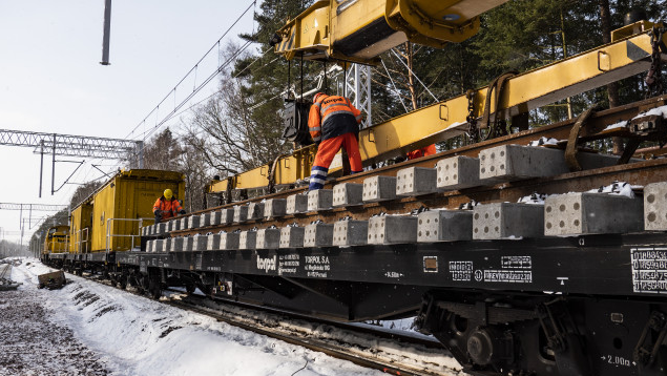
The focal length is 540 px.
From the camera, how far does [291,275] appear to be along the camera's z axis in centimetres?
584

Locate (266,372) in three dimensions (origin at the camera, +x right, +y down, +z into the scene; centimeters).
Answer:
(-70, 191, 559)

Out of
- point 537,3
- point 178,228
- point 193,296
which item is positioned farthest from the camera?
point 537,3

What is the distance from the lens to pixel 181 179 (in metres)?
16.6

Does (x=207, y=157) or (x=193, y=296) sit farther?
(x=207, y=157)

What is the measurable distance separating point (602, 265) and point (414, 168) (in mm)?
1553

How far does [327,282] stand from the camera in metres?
6.45

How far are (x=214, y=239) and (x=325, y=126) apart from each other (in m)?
2.51

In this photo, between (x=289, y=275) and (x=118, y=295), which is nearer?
(x=289, y=275)

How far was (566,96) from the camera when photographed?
4510 millimetres

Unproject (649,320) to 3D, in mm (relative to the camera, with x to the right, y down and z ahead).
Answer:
(1700, 715, 2959)

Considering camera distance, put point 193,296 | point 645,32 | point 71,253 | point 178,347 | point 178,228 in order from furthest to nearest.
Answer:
1. point 71,253
2. point 193,296
3. point 178,228
4. point 178,347
5. point 645,32

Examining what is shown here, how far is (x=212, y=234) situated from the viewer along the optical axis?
25.2 feet

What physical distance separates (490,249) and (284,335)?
476 centimetres

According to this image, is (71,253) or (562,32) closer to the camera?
(562,32)

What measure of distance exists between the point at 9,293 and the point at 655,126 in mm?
19846

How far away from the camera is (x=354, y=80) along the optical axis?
50.7 feet

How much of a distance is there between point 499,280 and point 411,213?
3.38 feet

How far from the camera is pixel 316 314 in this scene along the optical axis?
7.17 metres

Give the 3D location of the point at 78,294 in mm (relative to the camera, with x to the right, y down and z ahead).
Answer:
(-7500, 3133, 15654)

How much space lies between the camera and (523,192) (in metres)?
3.53

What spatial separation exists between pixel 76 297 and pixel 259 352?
1137 cm

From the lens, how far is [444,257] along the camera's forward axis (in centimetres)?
375
